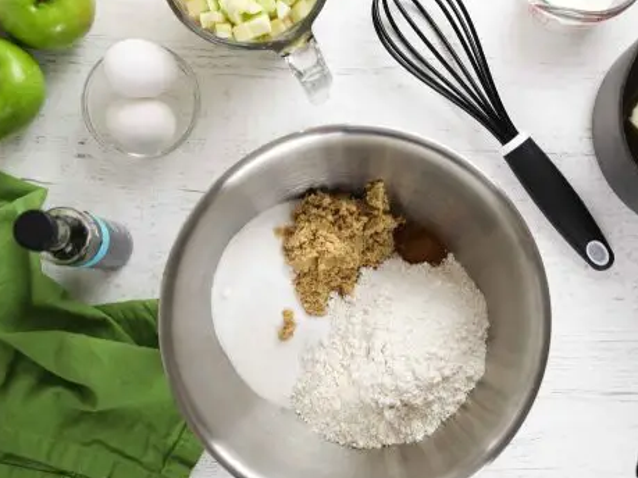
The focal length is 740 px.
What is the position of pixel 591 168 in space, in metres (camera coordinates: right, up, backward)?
(0.30, 0.08, -0.79)

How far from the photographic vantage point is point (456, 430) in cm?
74

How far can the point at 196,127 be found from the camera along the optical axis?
32.0 inches

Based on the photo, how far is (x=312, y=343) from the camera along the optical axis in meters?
0.79

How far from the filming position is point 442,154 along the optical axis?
0.69m

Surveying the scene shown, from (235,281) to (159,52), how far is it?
0.25m

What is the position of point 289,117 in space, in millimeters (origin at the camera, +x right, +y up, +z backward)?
(-32, 133, -810)

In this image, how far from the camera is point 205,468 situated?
0.81 metres

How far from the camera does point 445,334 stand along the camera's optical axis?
2.43ft

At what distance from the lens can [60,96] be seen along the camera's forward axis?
32.4 inches

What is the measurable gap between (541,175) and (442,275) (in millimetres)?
147

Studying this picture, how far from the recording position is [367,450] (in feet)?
2.50

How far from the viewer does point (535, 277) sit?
2.21ft

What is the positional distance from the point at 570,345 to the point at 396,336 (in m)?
0.21

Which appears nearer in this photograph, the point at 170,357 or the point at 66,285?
the point at 170,357

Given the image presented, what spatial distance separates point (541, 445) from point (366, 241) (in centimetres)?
29

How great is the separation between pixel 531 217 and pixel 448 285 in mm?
124

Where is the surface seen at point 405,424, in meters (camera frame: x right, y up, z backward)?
(0.09, -0.19, -0.75)

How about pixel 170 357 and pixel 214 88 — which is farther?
pixel 214 88

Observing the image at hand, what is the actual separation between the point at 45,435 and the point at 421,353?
0.40 meters
